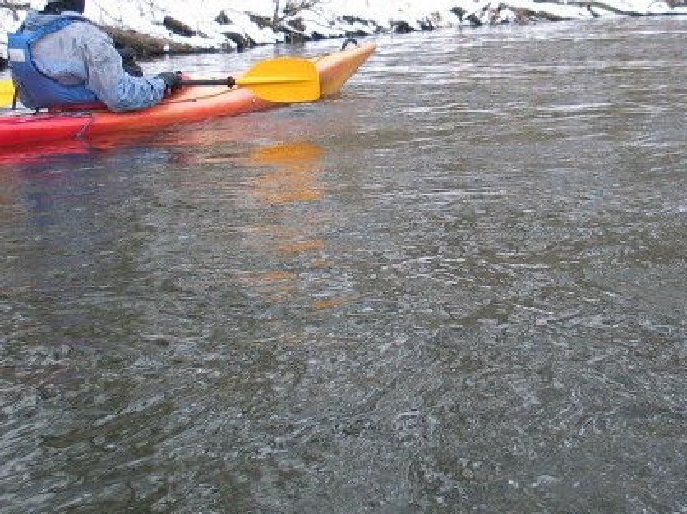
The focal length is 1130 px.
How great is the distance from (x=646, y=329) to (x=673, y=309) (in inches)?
8.1

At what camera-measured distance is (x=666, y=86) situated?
8.94 meters

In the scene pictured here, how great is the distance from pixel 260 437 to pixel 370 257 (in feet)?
5.18

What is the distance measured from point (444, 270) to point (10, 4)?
1122cm

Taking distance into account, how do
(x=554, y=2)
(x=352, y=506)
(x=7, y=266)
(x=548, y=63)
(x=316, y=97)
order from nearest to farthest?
1. (x=352, y=506)
2. (x=7, y=266)
3. (x=316, y=97)
4. (x=548, y=63)
5. (x=554, y=2)

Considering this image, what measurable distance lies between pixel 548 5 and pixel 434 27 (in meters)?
3.28

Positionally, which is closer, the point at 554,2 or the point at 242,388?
the point at 242,388

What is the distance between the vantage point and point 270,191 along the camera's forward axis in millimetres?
5496

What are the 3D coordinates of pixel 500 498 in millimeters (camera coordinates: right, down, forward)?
(329, 505, 2360)

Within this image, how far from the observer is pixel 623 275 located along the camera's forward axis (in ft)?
12.6

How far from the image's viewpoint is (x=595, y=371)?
2.99 m

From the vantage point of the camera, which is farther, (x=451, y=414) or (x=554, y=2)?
(x=554, y=2)

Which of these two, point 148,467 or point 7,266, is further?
point 7,266

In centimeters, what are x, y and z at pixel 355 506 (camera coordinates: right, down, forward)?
(3, 52, 237)

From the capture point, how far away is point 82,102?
7.18 metres

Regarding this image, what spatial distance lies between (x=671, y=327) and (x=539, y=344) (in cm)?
42

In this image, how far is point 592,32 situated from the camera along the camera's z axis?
16.7m

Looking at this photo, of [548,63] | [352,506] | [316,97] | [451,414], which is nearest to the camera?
[352,506]

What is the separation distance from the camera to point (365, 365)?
3.13 metres

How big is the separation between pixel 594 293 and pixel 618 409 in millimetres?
938

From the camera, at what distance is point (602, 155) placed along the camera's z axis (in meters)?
5.99

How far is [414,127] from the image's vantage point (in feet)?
24.1

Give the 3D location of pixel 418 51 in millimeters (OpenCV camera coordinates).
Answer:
(928, -2545, 13879)
